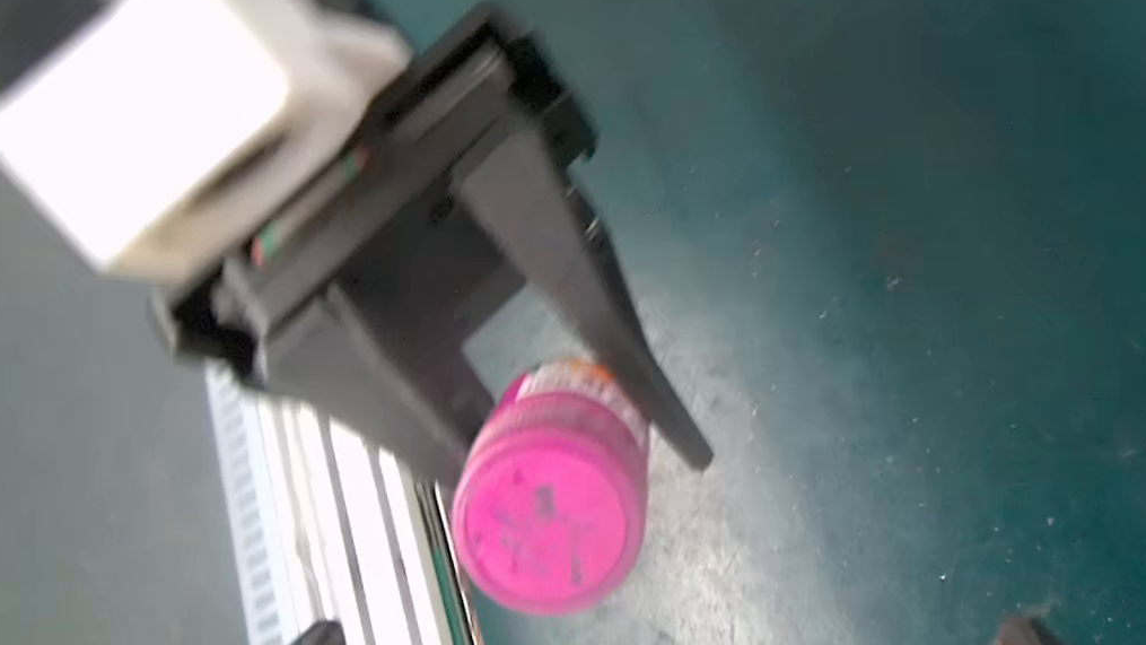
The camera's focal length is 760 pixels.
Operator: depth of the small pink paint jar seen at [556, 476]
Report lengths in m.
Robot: 0.130 metres
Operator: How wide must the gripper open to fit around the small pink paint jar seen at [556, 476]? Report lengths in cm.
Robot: 3.2 centimetres
